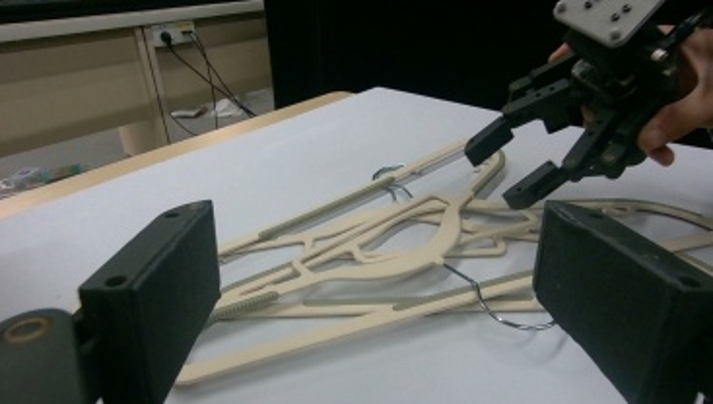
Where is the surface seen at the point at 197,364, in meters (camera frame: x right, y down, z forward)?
(-0.090, 0.091, 0.235)

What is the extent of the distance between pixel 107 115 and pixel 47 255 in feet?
4.573

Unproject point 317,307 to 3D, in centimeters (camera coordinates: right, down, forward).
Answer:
(-2.6, 6.9, 27.5)

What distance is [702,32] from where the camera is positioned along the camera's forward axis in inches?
10.89

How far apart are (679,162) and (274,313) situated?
0.449 m

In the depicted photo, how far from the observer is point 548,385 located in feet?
0.741

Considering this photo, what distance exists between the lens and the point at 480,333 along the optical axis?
0.257 meters

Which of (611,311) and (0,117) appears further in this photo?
(0,117)

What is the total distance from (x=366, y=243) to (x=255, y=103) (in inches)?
68.38

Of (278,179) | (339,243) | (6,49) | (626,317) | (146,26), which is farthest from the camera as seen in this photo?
(146,26)

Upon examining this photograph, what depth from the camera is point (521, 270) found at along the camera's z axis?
0.307 m

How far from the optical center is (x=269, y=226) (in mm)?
358

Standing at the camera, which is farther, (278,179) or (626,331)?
(278,179)

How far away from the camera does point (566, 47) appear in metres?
0.321

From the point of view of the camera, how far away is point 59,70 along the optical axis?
1.342 m

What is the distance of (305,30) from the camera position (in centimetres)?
141.5

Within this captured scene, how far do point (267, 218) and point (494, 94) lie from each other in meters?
0.832

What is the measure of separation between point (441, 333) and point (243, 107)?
1.749 meters

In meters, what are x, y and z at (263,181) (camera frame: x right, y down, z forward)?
(-0.097, -0.021, 0.433)

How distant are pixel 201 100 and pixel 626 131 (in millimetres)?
1697

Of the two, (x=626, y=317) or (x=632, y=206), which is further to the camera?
(x=632, y=206)

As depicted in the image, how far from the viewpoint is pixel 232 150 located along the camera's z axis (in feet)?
1.656

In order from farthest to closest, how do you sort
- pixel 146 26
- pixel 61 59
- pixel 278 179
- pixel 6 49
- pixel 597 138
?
pixel 146 26 → pixel 61 59 → pixel 6 49 → pixel 278 179 → pixel 597 138
